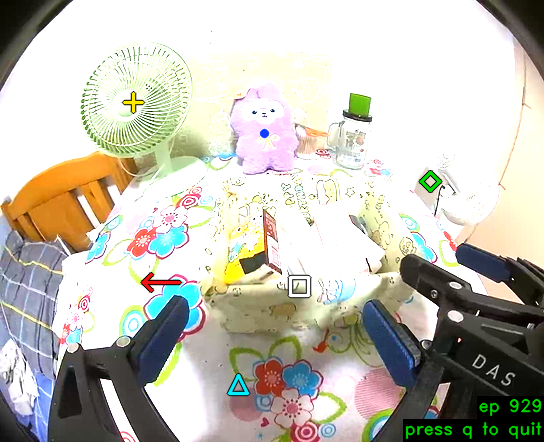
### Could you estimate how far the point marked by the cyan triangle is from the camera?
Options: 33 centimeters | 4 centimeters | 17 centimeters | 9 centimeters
17 centimeters

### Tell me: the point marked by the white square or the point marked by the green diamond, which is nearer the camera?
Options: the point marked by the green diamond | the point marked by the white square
the point marked by the white square

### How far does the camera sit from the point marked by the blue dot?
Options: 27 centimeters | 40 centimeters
40 centimeters

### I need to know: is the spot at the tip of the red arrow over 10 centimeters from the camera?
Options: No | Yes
Yes

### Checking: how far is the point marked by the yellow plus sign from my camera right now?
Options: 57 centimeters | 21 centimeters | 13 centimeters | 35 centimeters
21 centimeters

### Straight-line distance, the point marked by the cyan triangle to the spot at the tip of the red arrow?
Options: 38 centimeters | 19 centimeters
19 centimeters

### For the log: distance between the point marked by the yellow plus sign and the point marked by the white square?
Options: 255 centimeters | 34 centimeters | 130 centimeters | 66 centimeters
34 centimeters

